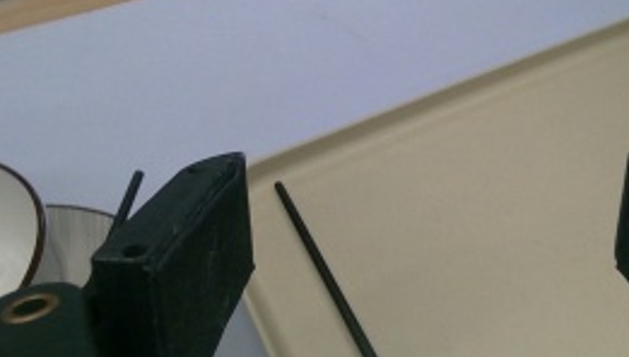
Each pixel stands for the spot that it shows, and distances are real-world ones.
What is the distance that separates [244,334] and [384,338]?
0.059m

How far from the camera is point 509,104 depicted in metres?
0.304

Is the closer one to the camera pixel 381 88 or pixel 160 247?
pixel 160 247

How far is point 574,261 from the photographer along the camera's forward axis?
231 millimetres

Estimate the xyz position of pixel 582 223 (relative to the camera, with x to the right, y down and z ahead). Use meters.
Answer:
(0.131, 0.022, 0.244)

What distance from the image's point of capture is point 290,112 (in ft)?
1.046

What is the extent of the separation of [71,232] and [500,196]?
0.200 metres

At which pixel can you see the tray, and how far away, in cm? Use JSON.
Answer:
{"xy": [594, 165], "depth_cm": 26.7}

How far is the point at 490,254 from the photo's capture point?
23.8cm

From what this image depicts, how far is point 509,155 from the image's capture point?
0.277m

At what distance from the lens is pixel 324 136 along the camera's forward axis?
0.285 m

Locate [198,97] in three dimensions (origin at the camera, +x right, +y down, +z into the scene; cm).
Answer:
(-7.1, -5.0, 33.5)

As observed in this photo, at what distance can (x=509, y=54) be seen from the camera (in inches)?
13.37

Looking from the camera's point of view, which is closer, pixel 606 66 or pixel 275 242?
pixel 275 242

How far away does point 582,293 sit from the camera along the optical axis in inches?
8.67

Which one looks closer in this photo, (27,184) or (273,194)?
(27,184)

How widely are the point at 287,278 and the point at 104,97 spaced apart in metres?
0.182

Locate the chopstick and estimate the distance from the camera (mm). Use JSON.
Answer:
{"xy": [345, 309], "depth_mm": 226}

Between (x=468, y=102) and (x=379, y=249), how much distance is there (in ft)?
0.388
